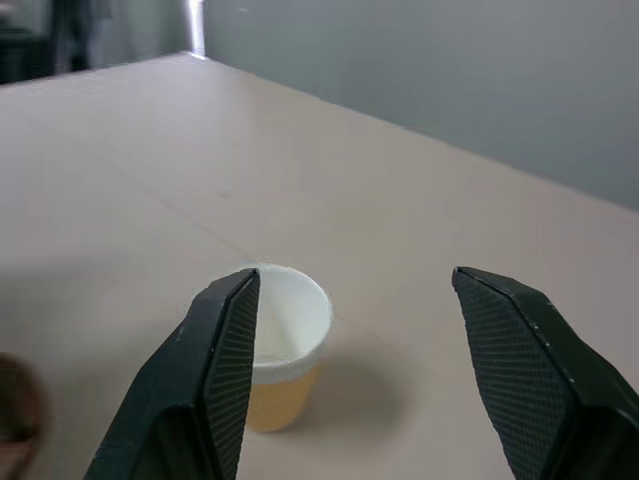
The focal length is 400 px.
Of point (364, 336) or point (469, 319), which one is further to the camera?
point (364, 336)

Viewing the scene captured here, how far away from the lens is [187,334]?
0.070 metres

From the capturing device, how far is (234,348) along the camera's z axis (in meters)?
0.075

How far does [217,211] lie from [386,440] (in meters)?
0.290

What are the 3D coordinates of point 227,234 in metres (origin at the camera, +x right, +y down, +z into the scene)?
(-0.090, -0.005, 0.407)

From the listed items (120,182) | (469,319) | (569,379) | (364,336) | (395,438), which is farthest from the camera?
(120,182)

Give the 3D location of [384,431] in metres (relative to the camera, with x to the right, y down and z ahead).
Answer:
(0.045, 0.122, 0.250)

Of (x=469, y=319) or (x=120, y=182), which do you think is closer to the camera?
(x=469, y=319)

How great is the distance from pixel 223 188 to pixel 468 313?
0.412m

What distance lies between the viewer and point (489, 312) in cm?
8.5

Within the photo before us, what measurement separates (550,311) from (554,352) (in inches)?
0.44

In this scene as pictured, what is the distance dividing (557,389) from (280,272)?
199 mm

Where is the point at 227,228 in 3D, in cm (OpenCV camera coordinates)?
(-9.2, -1.1, 41.4)

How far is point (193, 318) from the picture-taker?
2.92 inches

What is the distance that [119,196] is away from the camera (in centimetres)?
44.4

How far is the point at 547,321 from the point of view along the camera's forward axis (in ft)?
0.234

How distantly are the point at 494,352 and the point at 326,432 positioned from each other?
197 millimetres

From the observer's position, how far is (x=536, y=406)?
6.7 centimetres

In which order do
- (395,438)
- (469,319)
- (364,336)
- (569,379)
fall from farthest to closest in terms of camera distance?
(364,336) → (395,438) → (469,319) → (569,379)

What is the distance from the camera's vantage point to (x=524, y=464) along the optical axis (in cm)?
7.1

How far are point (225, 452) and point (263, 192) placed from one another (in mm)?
417

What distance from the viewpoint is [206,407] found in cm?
6.0
